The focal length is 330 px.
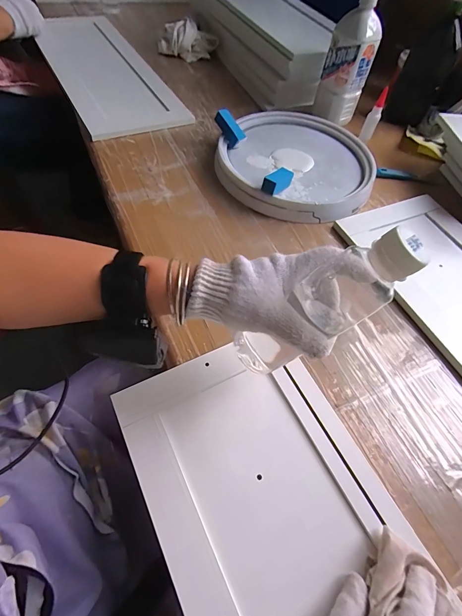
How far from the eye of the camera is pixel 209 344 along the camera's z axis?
1.375ft

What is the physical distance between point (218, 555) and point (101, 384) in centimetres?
26.1

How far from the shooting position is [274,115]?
0.707m

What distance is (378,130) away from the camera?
30.75 inches

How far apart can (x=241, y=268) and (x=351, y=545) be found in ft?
0.927

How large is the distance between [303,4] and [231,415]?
51.87 inches

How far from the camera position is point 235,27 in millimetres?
1078

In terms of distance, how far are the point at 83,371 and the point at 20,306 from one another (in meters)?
0.236

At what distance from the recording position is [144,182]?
58.6 cm

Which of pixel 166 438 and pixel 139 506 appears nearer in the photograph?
pixel 166 438

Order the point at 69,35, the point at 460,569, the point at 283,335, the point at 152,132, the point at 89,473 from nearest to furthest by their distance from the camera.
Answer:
the point at 283,335
the point at 460,569
the point at 89,473
the point at 152,132
the point at 69,35

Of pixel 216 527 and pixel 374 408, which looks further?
pixel 374 408

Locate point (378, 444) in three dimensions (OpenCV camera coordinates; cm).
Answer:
(16.9, 15.5, 37.3)

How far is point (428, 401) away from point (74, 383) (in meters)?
0.478

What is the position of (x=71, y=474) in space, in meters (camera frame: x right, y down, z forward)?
(-0.196, 0.204, 0.400)

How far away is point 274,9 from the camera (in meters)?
1.093

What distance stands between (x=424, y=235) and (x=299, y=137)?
323mm

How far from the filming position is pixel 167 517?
13.63 inches

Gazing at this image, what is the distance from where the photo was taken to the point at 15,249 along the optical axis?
269 mm

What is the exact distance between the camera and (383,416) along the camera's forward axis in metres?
0.390

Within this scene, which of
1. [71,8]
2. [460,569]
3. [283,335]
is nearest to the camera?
[283,335]

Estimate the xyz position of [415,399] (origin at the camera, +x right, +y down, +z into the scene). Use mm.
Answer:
(230, 114, 407)
